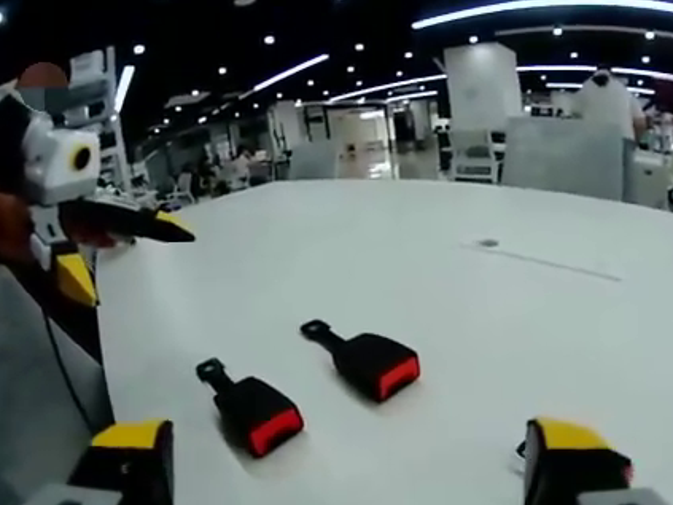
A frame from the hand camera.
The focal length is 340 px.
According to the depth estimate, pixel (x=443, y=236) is 0.639m from the camera.
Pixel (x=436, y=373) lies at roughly 0.282m from the camera.
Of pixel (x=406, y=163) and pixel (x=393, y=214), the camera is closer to pixel (x=393, y=214).
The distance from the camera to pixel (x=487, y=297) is 0.398m.
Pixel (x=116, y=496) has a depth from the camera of 0.055m.
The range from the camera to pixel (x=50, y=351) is 0.253m.
